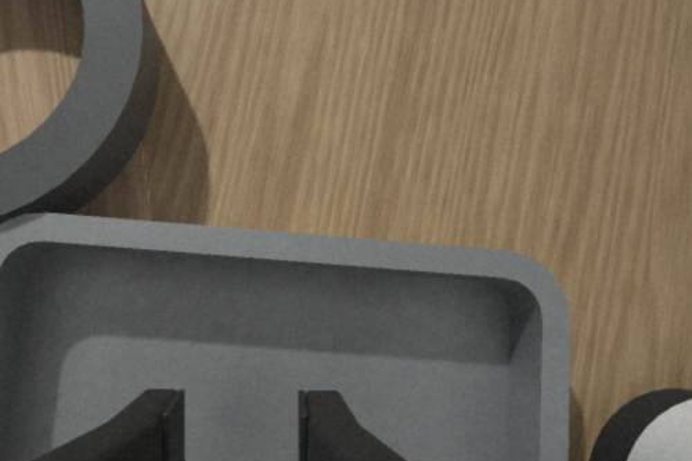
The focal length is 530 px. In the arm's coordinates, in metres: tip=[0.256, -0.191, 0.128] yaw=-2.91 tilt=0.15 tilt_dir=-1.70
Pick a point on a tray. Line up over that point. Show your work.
Tray: pixel (248, 364)
Where the gripper would land: (245, 409)
Gap right in the picture ≈ 0.001 m
Gap up in the picture ≈ 0.012 m
Picture right, in the arm's axes = (cos(yaw), sin(yaw)) = (cos(-2.91), sin(-2.91)) = (-0.973, -0.230)
Picture up, in the arm's axes = (-sin(yaw), cos(yaw)) = (0.230, -0.973)
Move = gap right · picture right + gap up · picture up = 0.001 · (-0.973, -0.230) + 0.012 · (0.230, -0.973) = (0.002, -0.012) m
New position = tip + move = (0.256, -0.191) + (0.002, -0.012) = (0.258, -0.203) m
Length of the move = √(0.002² + (-0.012)²) = 0.012 m
Already lined up (within 0.02 m)? 0.012 < 0.02, so yes
